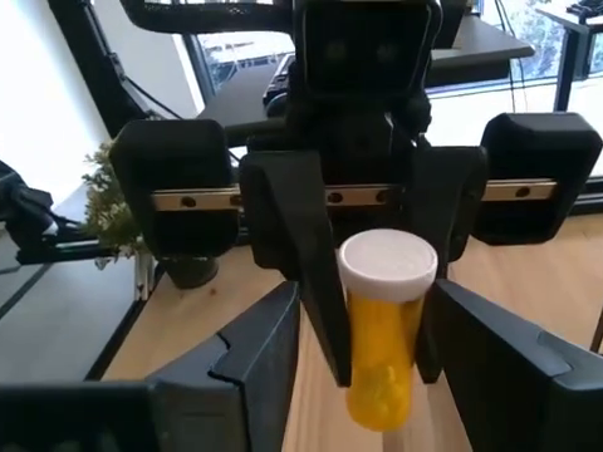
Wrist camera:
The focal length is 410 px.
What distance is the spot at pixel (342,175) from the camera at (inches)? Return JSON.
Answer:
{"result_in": 6.3}
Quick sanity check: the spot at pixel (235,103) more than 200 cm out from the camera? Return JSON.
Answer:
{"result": false}
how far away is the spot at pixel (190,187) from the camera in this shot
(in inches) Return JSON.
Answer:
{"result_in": 6.4}
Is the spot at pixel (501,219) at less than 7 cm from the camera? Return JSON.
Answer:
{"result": false}
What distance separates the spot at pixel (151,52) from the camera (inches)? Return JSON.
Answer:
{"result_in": 130.5}
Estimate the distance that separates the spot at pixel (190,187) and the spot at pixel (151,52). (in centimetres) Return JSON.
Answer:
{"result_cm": 362.0}
